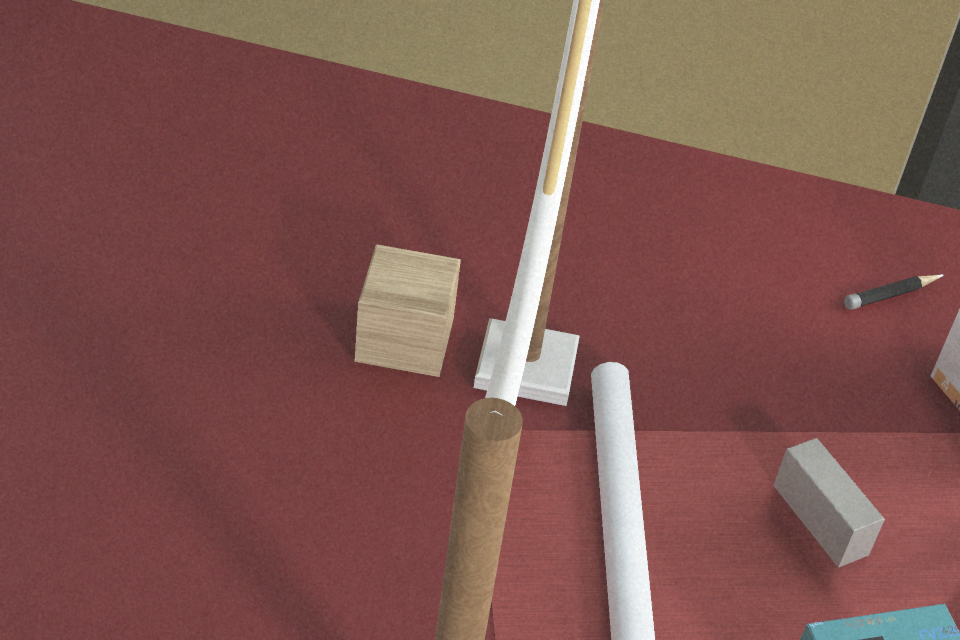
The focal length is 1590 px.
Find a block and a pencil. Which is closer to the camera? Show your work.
Block: pixel (828, 502), depth ≈ 95.5 cm
Pencil: pixel (888, 291), depth ≈ 113.6 cm
Depths: 95.5 < 113.6
Answer: block
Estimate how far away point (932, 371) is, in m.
1.086
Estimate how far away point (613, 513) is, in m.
0.948
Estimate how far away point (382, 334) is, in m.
1.025
